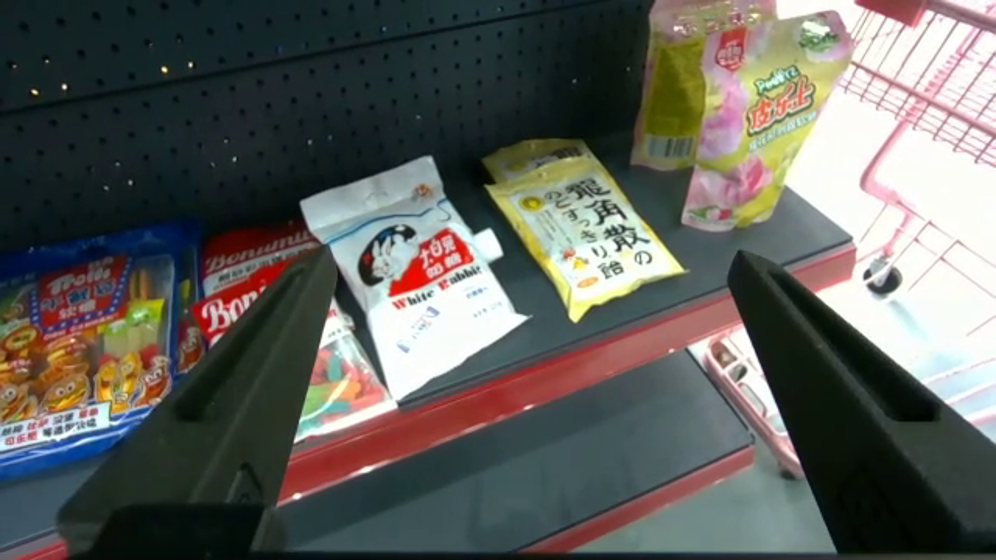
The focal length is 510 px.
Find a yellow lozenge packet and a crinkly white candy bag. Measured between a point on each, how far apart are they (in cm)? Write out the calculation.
Yellow lozenge packet: pixel (596, 248), depth ~ 49.6 cm
Crinkly white candy bag: pixel (406, 248), depth ~ 46.8 cm
Gap across the image ~ 18.0 cm
Depth gap = 49.6 - 46.8 = 2.8 cm
Total distance = sqrt(gap across the image**2 + depth gap**2) = sqrt(18.0**2 + 2.8**2) = 18.2 cm
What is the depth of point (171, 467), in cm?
6.8
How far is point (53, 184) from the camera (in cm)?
45.1
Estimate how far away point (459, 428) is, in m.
0.439
